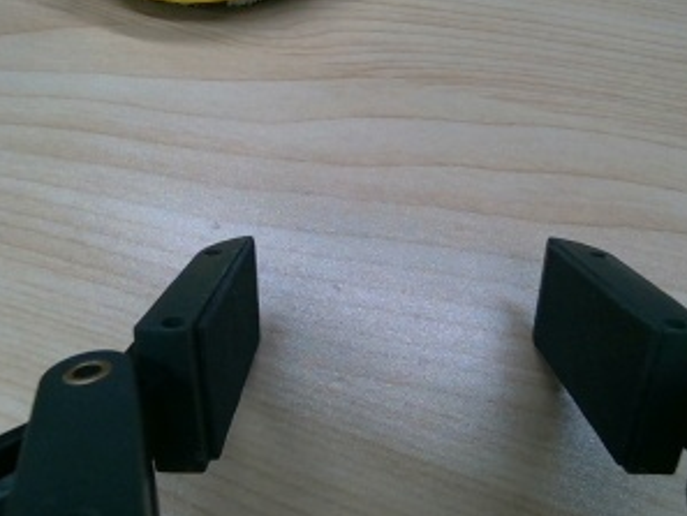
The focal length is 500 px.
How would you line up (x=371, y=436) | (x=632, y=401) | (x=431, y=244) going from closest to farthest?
(x=632, y=401) < (x=371, y=436) < (x=431, y=244)

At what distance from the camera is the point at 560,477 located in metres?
0.095

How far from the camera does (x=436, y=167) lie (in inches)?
5.14

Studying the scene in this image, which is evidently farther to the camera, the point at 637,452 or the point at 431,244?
the point at 431,244

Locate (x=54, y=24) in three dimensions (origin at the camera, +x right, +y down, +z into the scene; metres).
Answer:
(-0.090, -0.073, 0.158)

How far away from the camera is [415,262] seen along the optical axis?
11.8 cm

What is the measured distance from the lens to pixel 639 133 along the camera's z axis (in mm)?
136

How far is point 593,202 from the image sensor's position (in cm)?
12.5

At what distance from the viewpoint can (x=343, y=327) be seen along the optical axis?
110 mm

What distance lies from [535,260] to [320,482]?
0.069 meters

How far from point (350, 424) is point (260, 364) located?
0.074 ft

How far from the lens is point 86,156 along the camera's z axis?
0.133m

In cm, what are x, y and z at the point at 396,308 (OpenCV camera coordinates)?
(1.2, 1.1, 11.2)

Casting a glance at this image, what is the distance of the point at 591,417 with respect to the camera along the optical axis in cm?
7.8

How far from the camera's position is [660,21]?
0.157m

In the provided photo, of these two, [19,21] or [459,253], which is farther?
[19,21]

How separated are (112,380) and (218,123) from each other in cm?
9.2

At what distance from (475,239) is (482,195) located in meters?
0.013

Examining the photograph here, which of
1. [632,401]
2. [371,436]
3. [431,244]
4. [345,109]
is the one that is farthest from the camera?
[345,109]

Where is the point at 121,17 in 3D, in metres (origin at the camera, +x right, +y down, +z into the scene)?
(-0.070, -0.076, 0.159)

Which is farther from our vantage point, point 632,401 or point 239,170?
point 239,170

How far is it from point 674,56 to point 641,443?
0.434 feet

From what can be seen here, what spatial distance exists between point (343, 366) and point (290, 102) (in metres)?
0.077
